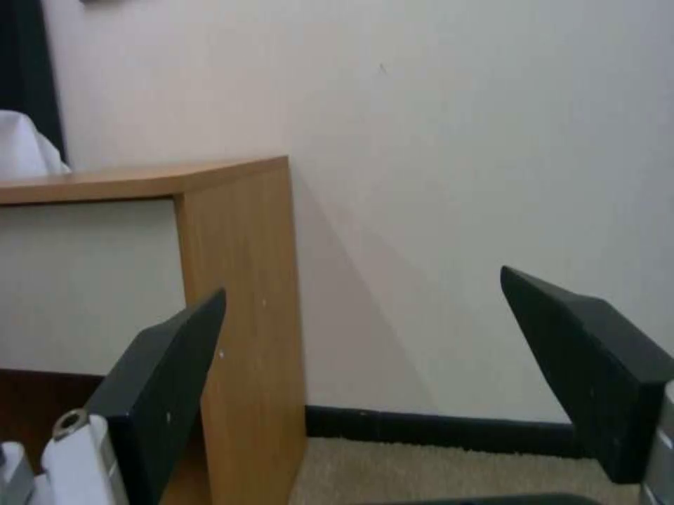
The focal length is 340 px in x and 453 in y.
distance the surface at (194,39) to the surface at (368,244): 42.9 cm.
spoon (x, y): Not found.
nearer of the wall near (456,175) and the surface at (137,285): The surface at (137,285).
the surface at (568,260) distance to camera: 55.4 cm.
